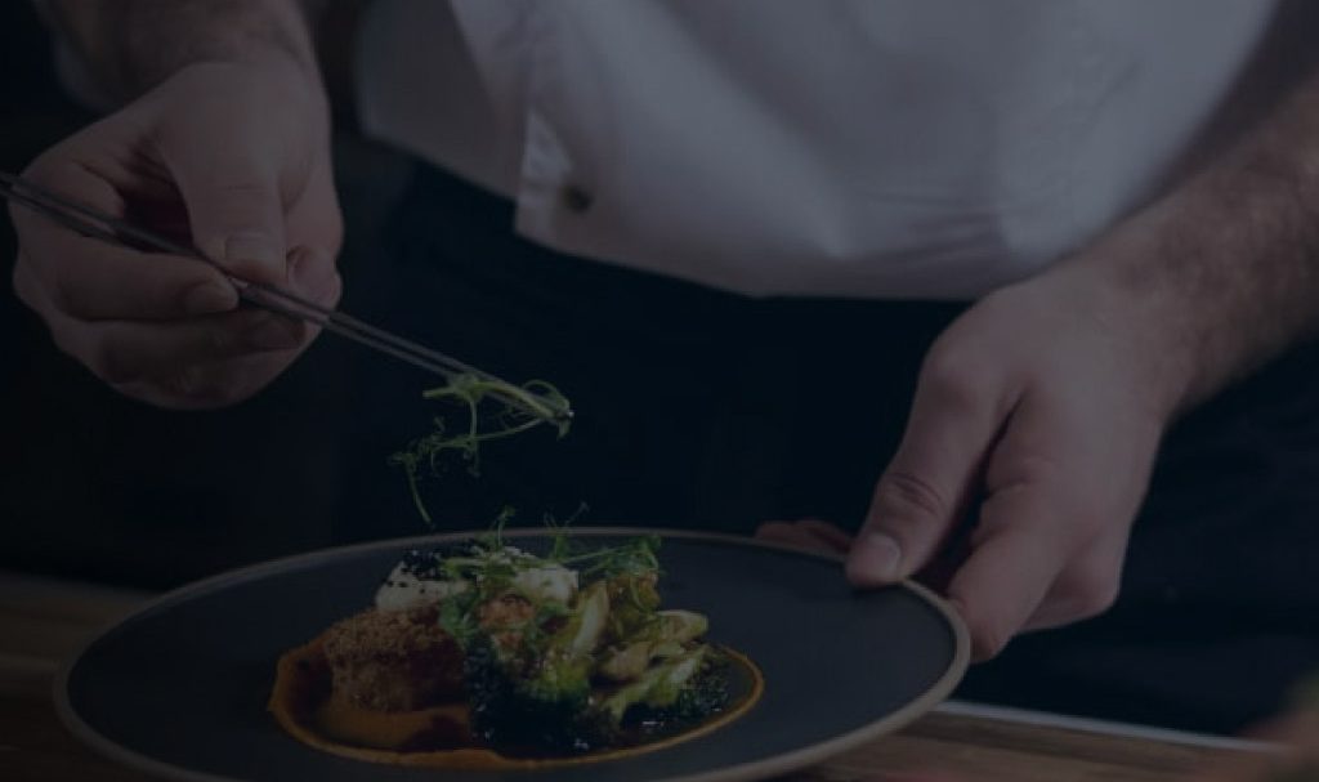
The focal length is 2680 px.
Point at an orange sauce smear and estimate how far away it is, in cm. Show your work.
Pixel: (434, 725)
Endpoints: (276, 718), (743, 714)
Apparent size = sqrt((743 - 276)^2 + (718 - 714)^2) = 467 px
True size: about 13.8 cm
Depth = focal length * true size / apparent size = 2680 * 13.8 / 467 = 79.2 cm
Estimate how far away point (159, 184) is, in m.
0.977
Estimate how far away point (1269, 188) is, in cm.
106.8
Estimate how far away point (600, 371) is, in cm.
110.4
